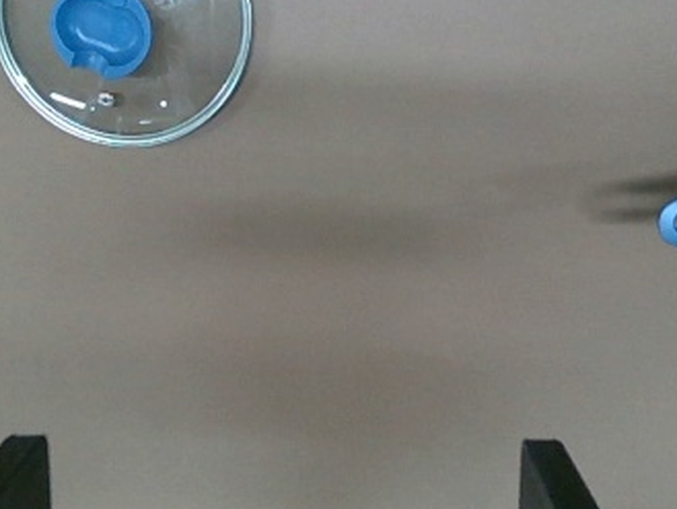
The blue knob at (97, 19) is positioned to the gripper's left.
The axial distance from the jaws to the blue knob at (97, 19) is 0.34 m.
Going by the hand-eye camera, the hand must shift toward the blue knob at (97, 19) up.
